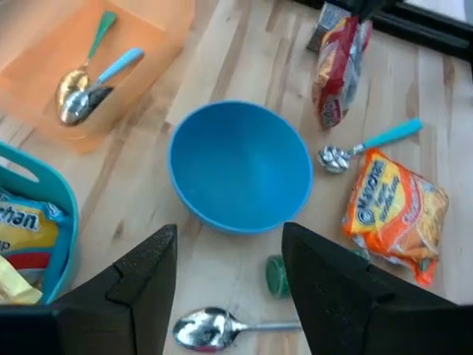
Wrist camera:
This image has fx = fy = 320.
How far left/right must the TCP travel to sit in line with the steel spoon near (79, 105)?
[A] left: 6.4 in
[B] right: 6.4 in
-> [A] left: 6.4 in
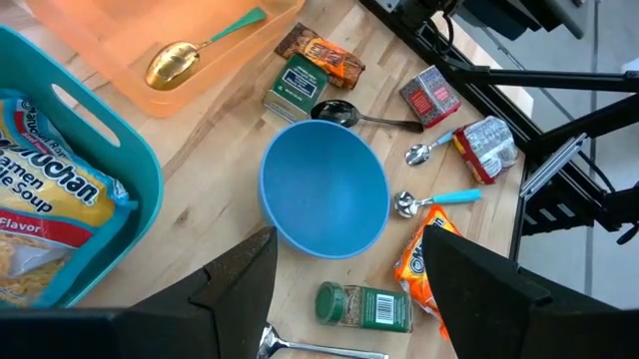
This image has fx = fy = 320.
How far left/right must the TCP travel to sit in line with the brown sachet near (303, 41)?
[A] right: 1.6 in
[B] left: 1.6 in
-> [B] left: 1.6 in
